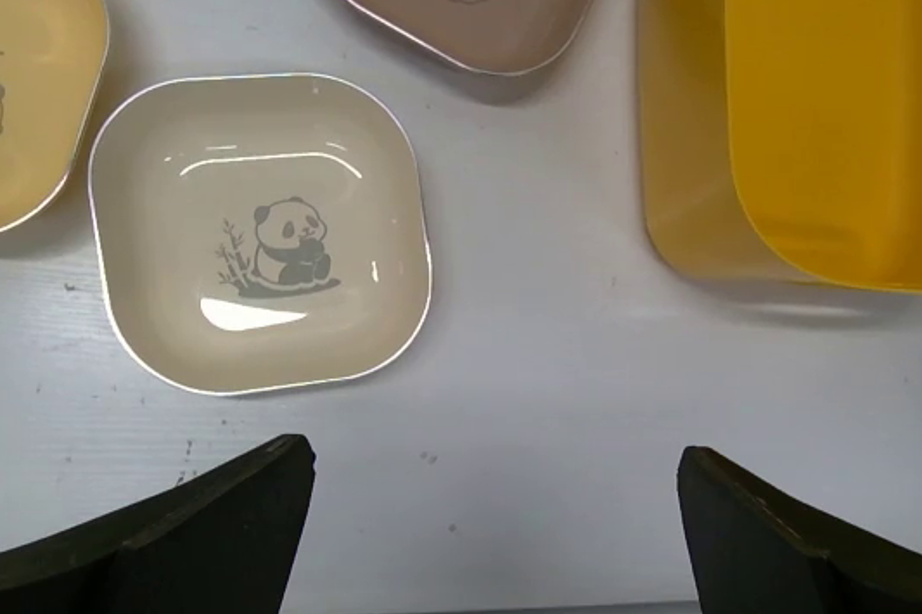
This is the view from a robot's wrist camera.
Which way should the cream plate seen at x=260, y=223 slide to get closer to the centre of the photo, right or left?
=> right
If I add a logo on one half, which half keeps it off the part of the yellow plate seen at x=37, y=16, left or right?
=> right
